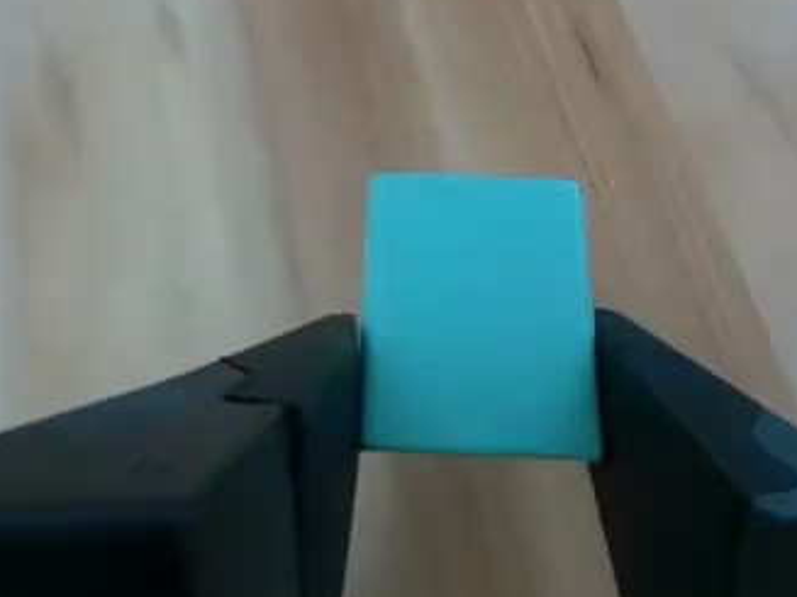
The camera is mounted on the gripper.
Q1. Give your best guess for how wide the cyan block at (x=481, y=327) is.
Options: 0.040 m | 0.028 m
A1. 0.028 m

